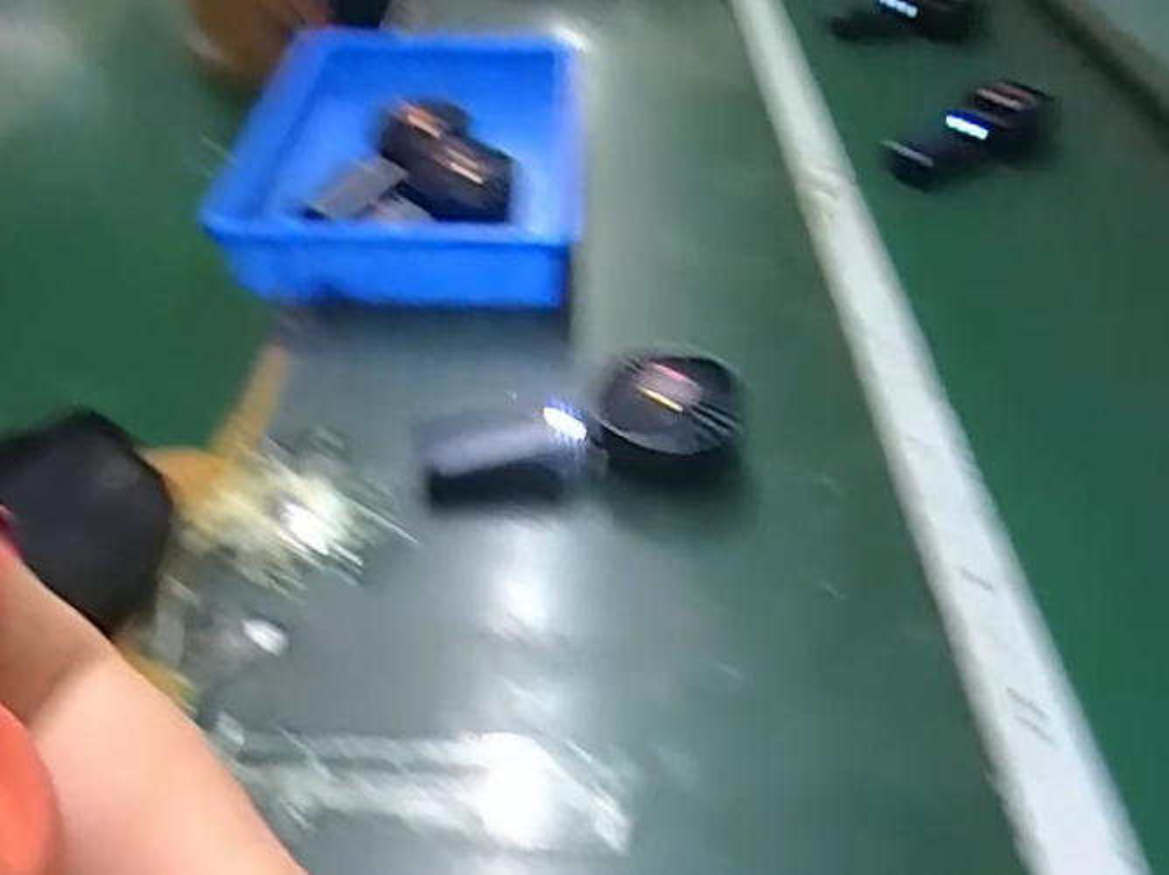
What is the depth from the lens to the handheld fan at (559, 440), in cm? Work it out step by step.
Opposite edges: (414, 446), (743, 407)
Real size across the line of sight ≈ 18.5 cm
Size in pixels = √((743 - 414)² + (446 - 407)²) = 331 px
Focal length ≈ 1010 px
Distance from the camera = focal length × real size / size in pixels = 1010 × 18.5 / 331 = 56.5 cm
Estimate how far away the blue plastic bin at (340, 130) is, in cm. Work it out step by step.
Opposite edges: (200, 203), (581, 201)
Real size across the line of sight ≈ 30.6 cm
Size in pixels = √((581 - 200)² + (203 - 201)²) = 381 px
Distance from the camera = focal length × real size / size in pixels = 1010 × 30.6 / 381 = 81.1 cm
